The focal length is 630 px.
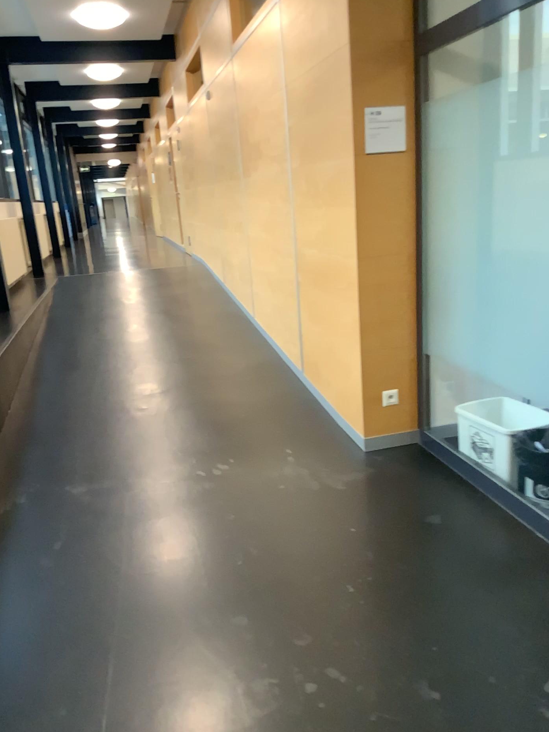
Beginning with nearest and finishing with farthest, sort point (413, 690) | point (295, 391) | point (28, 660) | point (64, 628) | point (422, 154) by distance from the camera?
1. point (413, 690)
2. point (28, 660)
3. point (64, 628)
4. point (422, 154)
5. point (295, 391)

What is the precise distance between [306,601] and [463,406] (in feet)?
4.75

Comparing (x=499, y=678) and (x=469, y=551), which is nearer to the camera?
(x=499, y=678)

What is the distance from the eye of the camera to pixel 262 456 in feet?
11.4

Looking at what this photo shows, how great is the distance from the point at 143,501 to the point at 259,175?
2938 mm

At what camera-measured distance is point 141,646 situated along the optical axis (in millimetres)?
2071

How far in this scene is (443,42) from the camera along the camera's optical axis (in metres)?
2.75

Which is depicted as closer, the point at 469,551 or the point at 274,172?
the point at 469,551

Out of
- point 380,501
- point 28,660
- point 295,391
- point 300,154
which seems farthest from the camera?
point 295,391

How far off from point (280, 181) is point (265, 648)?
3.27 m

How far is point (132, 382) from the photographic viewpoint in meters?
4.65

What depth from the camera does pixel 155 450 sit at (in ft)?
11.8

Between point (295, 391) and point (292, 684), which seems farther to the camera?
point (295, 391)

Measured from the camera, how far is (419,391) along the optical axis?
342 cm

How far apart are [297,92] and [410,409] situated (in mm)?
2042

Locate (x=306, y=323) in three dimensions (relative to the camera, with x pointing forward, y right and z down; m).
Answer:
(4.21, 0.22, -0.28)

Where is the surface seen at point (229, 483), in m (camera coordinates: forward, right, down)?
(3.18, -0.23, 0.59)

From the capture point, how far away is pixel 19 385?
461cm

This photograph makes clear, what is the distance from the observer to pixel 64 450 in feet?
12.1

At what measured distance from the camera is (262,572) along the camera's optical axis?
2412 mm

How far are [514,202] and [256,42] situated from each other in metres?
3.05

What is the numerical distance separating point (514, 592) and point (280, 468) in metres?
1.40

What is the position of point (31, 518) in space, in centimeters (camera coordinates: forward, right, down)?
(298, -115, 72)
